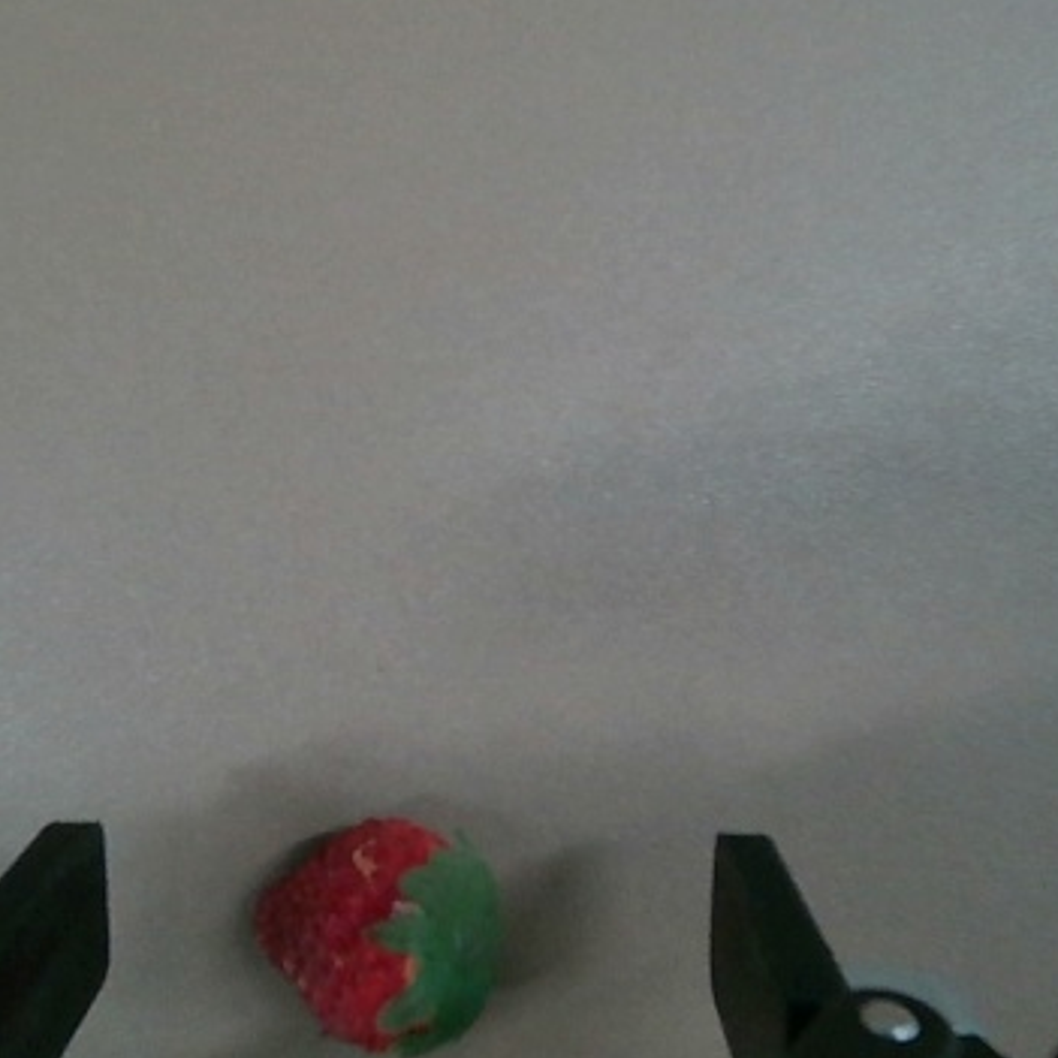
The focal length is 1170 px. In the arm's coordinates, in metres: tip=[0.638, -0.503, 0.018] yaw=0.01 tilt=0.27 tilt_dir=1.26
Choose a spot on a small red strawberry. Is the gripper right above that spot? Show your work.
Small red strawberry: pixel (378, 932)
Going straight down, the gripper lands at: (409, 907)
Error right in the image ≈ -0.005 m
Error up in the image ≈ -0.003 m
Image right, in the arm's axes = (cos(yaw), sin(yaw)) = (cos(0.01), sin(0.01)) = (1.000, 0.010)
Image up, in the arm's axes = (-sin(yaw), cos(yaw)) = (-0.010, 1.000)
Move = error right × image right + error up × image up = -0.005 × (1.000, 0.010) + (-0.003) × (-0.010, 1.000) = (-0.005, -0.003) m
New position = tip + move = (0.638, -0.503) + (-0.005, -0.003) = (0.633, -0.506) m
Length of the move = √((-0.005)² + (-0.003)²) = 0.006 m
Lined up (within 0.02 m)? 0.006 < 0.02, so yes
